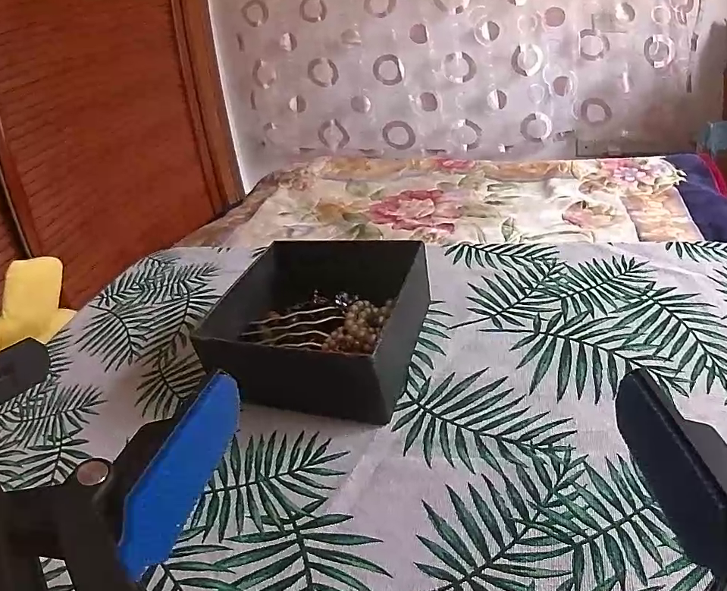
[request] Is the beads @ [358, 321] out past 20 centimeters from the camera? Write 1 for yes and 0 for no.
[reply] 1
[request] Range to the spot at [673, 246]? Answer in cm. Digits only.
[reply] 36.2
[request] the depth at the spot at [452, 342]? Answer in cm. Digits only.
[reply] 32.8
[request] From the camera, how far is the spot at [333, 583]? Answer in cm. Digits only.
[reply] 19.6
